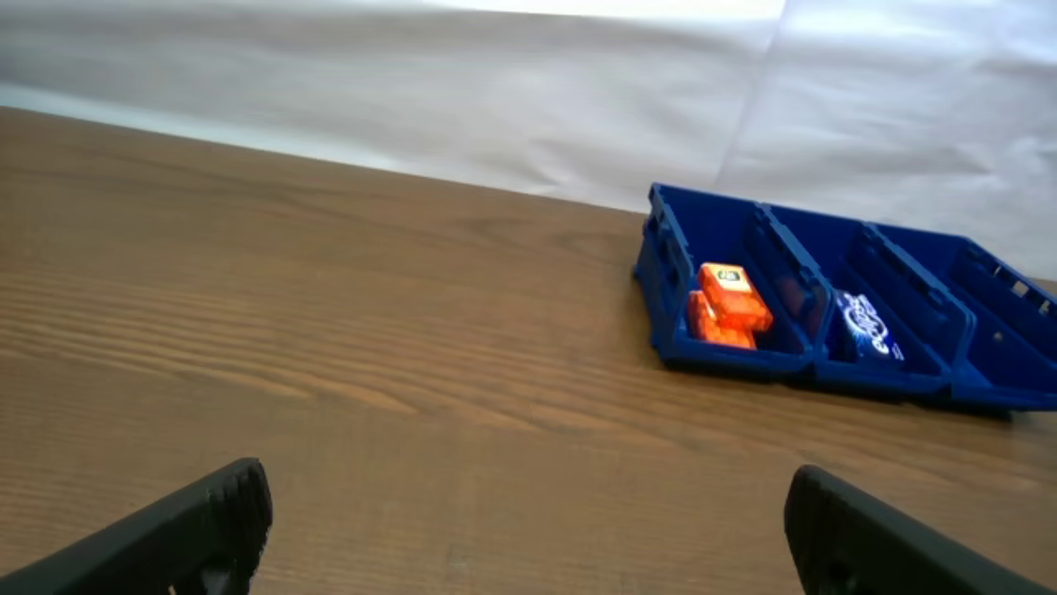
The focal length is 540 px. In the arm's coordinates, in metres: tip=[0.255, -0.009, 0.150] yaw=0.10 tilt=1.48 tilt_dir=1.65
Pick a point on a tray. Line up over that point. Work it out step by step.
Tray: pixel (725, 346)
Spot straight below the gripper: below the image
Offset right in the image ≈ 0.149 m
Offset up in the image ≈ 0.234 m
Image right, in the arm's axes = (cos(yaw), sin(yaw)) = (cos(0.10), sin(0.10)) = (0.995, 0.100)
Image up, in the arm's axes = (-sin(yaw), cos(yaw)) = (-0.100, 0.995)
Move = offset right * image right + offset up * image up = 0.149 * (0.995, 0.100) + 0.234 * (-0.100, 0.995) = (0.125, 0.248) m
Goal = tip + move = (0.255, -0.009) + (0.125, 0.248) = (0.380, 0.239) m
Distance to move = sqrt(0.125^2 + 0.248^2) = 0.278 m
Already lined up (within 0.02 m)? 0.278 >= 0.02, so no
